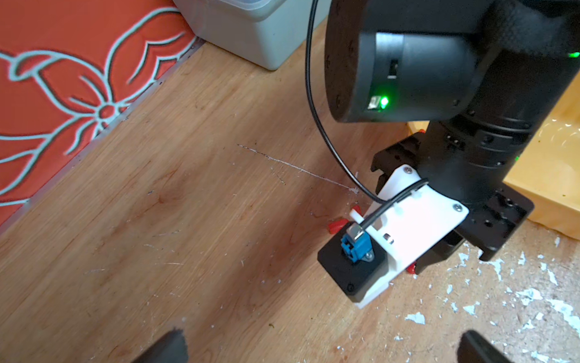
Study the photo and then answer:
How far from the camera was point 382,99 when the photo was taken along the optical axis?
0.377 feet

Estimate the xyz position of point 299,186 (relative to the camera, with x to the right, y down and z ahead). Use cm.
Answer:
(1.3, 0.6, 34.1)

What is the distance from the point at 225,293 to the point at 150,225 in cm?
13.2

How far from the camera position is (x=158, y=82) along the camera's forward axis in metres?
0.487

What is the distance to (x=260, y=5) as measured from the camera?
13.17 inches

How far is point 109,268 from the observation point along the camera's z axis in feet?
1.116

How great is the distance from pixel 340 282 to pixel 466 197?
95mm

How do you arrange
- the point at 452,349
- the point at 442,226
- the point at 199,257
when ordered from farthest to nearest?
the point at 199,257
the point at 452,349
the point at 442,226

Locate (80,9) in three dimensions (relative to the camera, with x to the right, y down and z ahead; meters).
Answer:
(-0.267, -0.208, 0.388)

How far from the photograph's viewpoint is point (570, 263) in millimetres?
245

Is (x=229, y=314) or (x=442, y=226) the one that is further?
(x=229, y=314)

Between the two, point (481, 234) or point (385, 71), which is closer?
point (385, 71)

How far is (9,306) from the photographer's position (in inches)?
13.50

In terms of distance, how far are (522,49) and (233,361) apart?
305 millimetres

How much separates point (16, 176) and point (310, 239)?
409 mm

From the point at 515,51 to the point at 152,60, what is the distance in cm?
51.5

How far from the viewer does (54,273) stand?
1.152 feet

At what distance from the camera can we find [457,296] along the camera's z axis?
0.831 ft

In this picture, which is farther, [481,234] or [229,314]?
[229,314]

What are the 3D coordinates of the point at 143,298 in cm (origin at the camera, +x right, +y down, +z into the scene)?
(-15.8, 12.0, 31.5)

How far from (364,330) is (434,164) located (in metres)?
0.174

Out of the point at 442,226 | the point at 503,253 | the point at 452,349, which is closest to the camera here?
the point at 442,226

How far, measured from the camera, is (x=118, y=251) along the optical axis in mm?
349
